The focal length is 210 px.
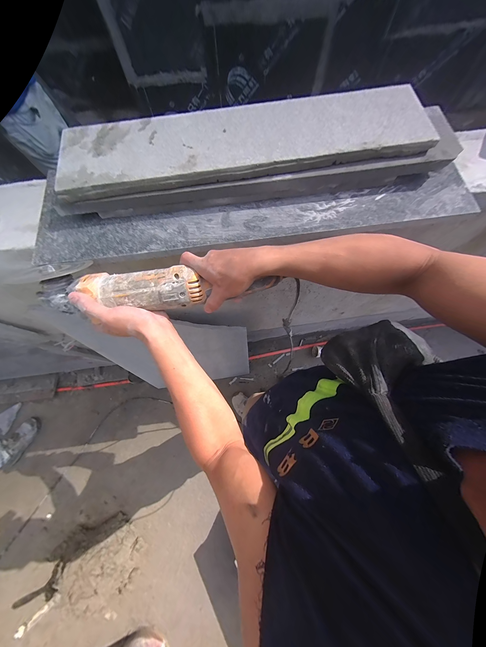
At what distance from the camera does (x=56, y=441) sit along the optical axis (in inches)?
49.89

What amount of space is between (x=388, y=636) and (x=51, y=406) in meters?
1.765

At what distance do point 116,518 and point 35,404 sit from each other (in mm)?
828

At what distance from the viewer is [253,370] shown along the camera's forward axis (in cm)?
138.8

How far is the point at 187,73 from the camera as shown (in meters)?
1.576

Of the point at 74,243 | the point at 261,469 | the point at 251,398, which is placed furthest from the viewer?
the point at 251,398

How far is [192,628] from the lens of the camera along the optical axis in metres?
1.038

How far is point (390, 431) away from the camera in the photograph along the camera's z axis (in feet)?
0.632

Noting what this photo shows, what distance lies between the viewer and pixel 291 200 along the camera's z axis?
37.5cm

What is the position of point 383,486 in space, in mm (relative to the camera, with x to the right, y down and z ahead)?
(107, 124, 163)

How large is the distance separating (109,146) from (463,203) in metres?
0.592

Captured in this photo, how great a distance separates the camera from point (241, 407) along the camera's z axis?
1.269m

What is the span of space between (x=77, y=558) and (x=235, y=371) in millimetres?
1126

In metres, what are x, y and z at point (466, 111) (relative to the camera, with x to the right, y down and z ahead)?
(1.649, -1.568, 1.576)

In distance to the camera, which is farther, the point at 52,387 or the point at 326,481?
the point at 52,387

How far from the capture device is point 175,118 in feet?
1.183

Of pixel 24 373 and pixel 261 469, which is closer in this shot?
pixel 261 469

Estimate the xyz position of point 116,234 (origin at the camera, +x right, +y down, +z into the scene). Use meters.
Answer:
(-0.216, -0.151, 0.364)

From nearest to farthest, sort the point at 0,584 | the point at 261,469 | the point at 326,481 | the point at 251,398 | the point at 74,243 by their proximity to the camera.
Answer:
the point at 326,481 < the point at 261,469 < the point at 74,243 < the point at 251,398 < the point at 0,584

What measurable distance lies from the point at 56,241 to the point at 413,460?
54.5cm

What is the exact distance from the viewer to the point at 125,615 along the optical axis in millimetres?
1051

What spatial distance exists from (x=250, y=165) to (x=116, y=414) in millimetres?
1475

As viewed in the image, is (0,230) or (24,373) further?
(24,373)
